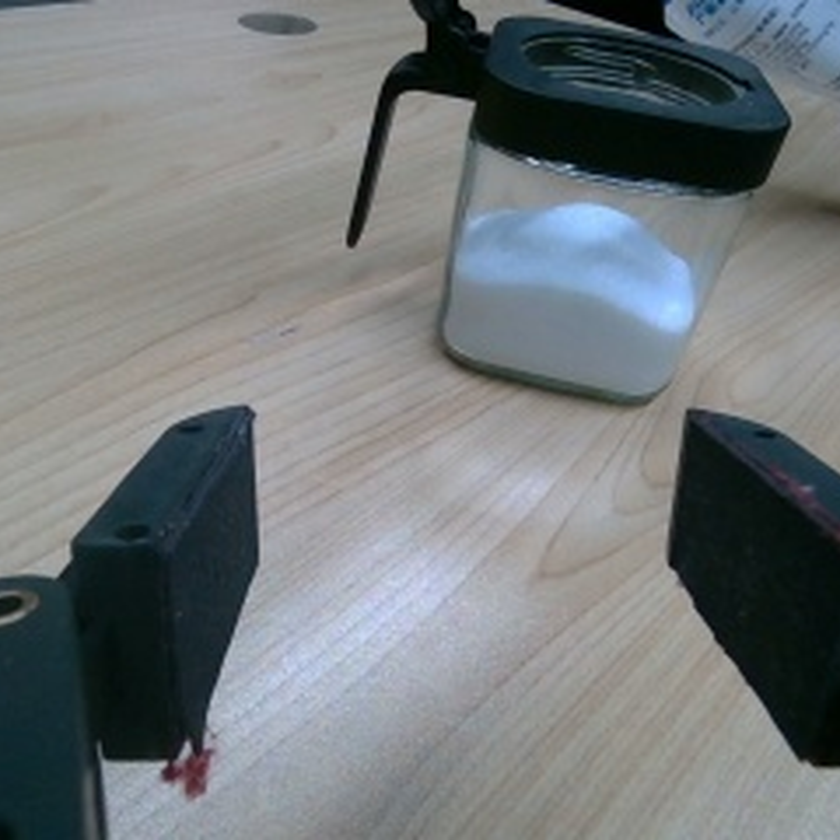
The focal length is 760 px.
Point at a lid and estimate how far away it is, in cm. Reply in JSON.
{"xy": [635, 106], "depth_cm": 16.8}
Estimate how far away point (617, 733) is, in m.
0.14
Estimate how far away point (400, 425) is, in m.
0.20
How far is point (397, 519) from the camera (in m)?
0.18
